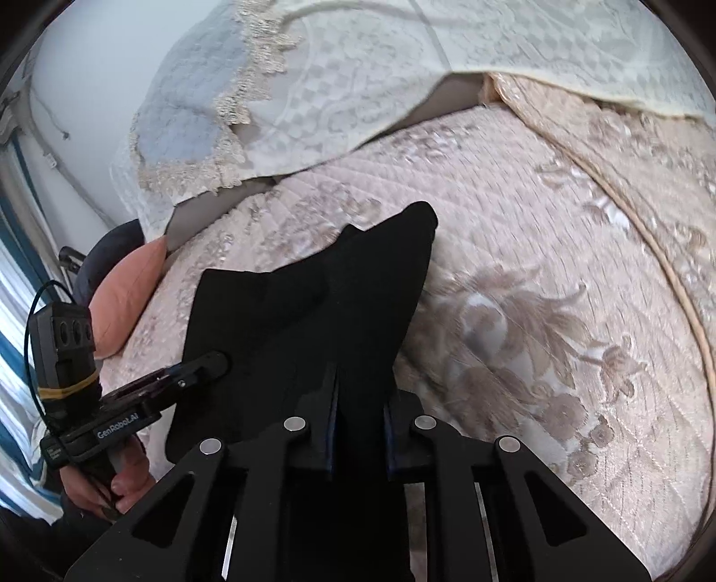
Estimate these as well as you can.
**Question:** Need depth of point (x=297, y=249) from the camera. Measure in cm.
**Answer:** 31.9 centimeters.

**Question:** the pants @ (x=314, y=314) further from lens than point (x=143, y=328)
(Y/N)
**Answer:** N.

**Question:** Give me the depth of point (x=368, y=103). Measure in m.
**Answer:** 0.382 meters.

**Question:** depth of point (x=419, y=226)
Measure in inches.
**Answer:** 6.8 inches.

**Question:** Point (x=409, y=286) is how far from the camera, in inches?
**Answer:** 5.7 inches.

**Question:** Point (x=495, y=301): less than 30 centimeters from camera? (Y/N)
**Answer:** Y.

